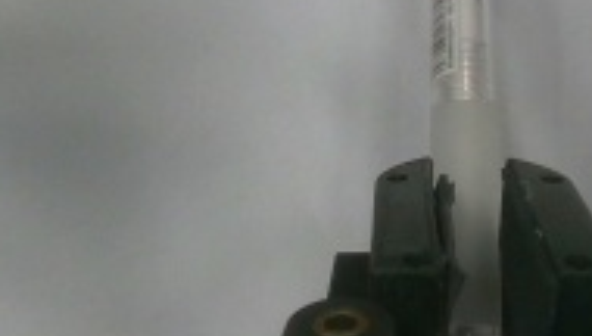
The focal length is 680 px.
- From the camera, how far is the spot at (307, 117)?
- 15.8 cm
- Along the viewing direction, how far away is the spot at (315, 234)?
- 14.3 cm
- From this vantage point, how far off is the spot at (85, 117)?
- 16.8 cm
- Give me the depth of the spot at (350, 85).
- 16.1 cm
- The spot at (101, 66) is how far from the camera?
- 17.4 cm
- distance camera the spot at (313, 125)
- 15.6 cm
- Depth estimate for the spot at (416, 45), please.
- 16.4 cm
